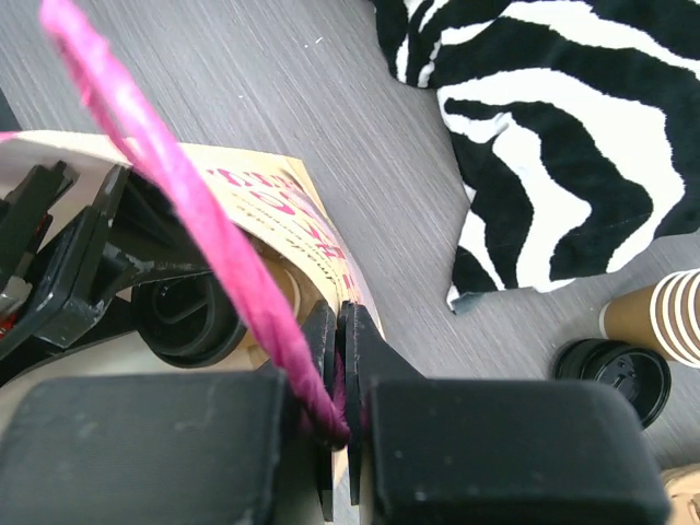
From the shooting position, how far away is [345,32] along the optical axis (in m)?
0.51

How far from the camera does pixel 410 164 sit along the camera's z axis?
485 millimetres

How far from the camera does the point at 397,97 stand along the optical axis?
0.50m

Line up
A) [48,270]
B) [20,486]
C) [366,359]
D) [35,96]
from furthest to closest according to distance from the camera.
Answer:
[35,96] → [48,270] → [366,359] → [20,486]

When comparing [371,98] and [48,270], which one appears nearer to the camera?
[48,270]

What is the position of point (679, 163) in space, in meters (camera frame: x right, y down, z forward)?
(0.276, -0.083, 0.357)

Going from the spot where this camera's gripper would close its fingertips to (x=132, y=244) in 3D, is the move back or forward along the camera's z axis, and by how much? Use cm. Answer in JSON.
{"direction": "forward", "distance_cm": 4.5}

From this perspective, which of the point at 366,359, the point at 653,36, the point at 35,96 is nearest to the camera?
the point at 366,359

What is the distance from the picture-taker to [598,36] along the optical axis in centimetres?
35.4

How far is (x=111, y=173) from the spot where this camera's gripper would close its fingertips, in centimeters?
13.4

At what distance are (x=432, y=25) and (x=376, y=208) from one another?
18.9 centimetres

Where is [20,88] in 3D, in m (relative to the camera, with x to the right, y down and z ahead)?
(-0.350, -0.184, 0.448)

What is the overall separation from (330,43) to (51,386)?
54.4 centimetres

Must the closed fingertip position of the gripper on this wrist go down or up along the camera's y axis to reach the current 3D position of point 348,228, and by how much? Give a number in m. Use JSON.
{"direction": "up", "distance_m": 0.054}

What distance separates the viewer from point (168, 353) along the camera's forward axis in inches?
10.06

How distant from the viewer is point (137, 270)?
180 mm

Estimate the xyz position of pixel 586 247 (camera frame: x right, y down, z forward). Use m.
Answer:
(0.217, -0.013, 0.392)

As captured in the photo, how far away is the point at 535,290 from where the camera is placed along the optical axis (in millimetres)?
471

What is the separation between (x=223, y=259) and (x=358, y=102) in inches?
18.46

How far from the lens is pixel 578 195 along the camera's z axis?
382mm

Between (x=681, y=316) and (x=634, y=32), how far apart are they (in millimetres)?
240

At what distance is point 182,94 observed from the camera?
470 millimetres

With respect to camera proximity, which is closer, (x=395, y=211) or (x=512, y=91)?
(x=512, y=91)

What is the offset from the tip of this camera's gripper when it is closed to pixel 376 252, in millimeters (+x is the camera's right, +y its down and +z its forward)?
(30, -29, 309)

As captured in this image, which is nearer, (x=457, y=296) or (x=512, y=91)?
(x=512, y=91)

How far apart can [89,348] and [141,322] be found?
3.6cm

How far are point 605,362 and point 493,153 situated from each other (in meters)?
0.22
